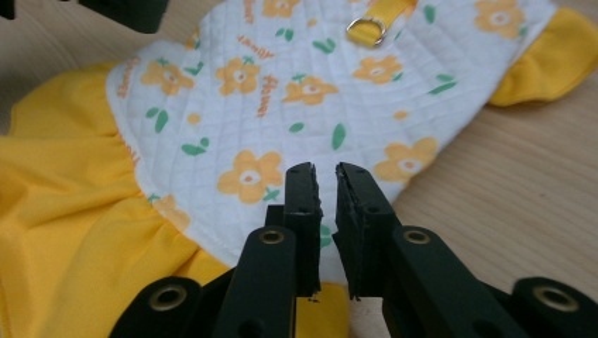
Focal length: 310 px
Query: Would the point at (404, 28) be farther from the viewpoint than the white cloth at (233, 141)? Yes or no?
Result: yes
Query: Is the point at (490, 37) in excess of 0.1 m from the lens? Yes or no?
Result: yes
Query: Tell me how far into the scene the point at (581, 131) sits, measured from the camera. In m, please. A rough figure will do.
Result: Depth: 0.15 m.
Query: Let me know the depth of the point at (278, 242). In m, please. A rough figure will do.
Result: It's about 0.07 m away.
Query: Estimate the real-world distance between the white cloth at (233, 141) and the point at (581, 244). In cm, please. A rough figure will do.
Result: About 16 cm.
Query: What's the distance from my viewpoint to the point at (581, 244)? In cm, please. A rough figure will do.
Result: 12 cm.
